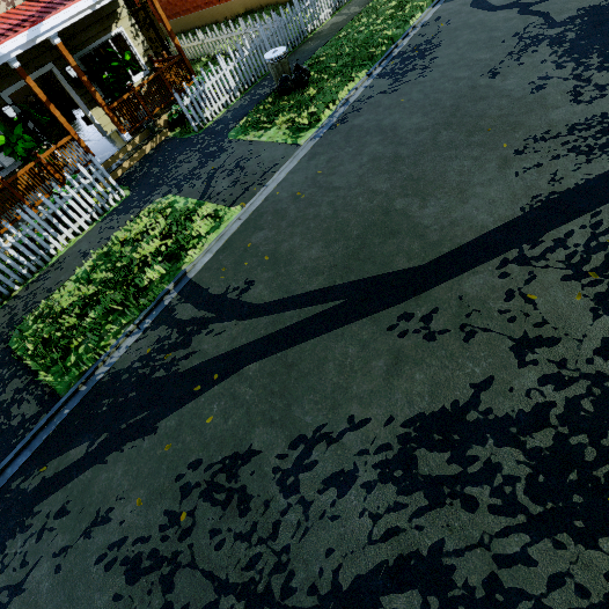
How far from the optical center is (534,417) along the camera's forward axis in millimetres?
3425

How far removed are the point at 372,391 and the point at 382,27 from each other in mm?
12122

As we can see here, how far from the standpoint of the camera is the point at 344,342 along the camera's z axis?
4.68 meters

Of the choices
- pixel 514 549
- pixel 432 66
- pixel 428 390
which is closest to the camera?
pixel 514 549

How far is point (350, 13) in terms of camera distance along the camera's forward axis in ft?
43.5

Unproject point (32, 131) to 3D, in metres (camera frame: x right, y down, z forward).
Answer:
(-7.28, -4.65, 10.06)

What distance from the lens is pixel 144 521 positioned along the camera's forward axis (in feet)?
13.6

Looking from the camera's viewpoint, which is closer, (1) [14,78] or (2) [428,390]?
(2) [428,390]

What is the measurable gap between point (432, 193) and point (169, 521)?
18.6ft

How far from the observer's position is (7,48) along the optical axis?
27.9 feet

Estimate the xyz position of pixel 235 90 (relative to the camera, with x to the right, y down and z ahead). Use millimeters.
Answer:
(-2143, -6676, 11570)

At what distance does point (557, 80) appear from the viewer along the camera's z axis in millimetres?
6573

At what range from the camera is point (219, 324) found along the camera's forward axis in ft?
18.7

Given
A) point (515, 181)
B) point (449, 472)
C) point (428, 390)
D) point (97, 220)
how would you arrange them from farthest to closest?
1. point (97, 220)
2. point (515, 181)
3. point (428, 390)
4. point (449, 472)

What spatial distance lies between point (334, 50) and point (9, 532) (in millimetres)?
13172

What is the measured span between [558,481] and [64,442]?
5985 mm

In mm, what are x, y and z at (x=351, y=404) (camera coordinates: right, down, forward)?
(526, 1116, 4135)

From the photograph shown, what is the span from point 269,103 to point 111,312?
7264 mm

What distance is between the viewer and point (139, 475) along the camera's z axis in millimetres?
4542

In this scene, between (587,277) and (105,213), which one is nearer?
(587,277)

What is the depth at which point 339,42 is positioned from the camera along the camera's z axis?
462 inches

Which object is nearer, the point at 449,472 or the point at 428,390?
the point at 449,472

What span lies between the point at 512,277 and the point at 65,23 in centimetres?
1174
